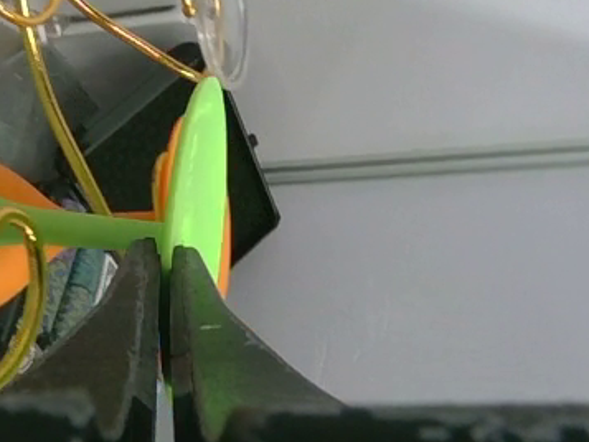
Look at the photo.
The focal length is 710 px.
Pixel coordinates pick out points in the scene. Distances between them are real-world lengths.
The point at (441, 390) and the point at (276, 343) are 215 mm apart.
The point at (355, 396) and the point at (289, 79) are 406 mm apart.
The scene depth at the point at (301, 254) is 1030 mm.
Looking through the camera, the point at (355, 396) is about 938 mm away.
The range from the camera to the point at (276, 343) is 985 mm.
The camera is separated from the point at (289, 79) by 873 mm.
